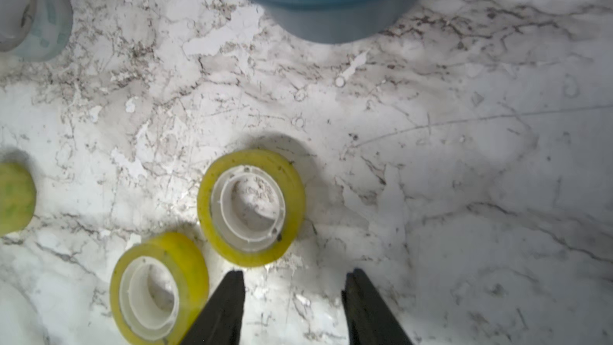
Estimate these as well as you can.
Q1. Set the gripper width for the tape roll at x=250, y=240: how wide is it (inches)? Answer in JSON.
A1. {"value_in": 2.0}

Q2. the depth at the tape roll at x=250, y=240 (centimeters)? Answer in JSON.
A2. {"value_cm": 12.3}

